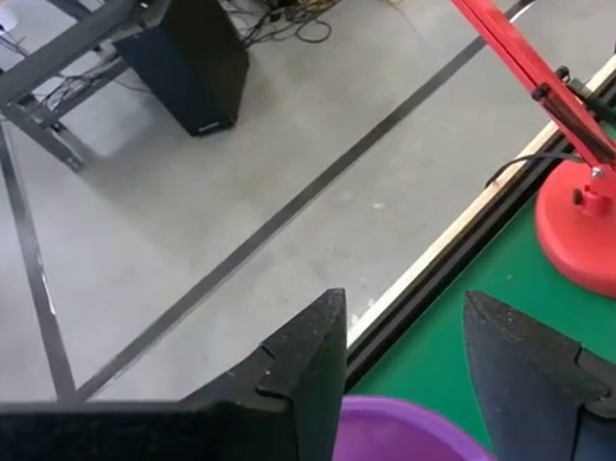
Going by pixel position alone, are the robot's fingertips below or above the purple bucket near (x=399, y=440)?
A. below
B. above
B.
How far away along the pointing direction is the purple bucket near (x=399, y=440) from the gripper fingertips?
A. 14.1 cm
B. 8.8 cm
B.
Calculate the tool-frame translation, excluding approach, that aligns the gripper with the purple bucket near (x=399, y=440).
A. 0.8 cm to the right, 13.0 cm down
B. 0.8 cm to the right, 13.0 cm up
A.
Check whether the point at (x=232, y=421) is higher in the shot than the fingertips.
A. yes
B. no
B.
